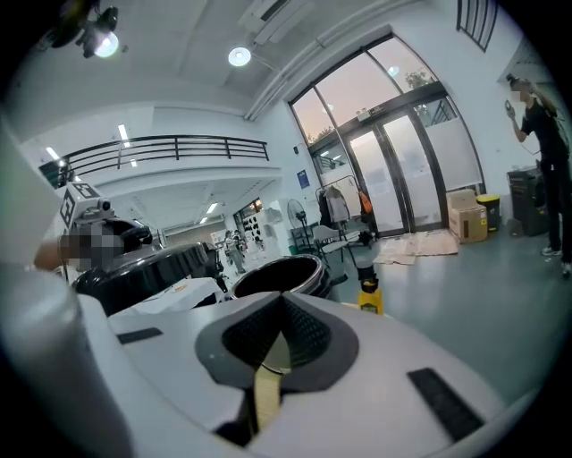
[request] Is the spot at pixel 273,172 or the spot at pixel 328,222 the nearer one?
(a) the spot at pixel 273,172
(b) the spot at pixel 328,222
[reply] b
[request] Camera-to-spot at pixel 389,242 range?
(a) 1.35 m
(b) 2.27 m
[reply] b
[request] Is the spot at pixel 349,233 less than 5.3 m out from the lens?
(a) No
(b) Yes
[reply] b
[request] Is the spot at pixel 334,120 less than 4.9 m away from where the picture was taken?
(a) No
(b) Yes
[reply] b
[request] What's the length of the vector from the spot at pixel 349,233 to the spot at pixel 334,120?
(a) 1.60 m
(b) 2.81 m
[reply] b
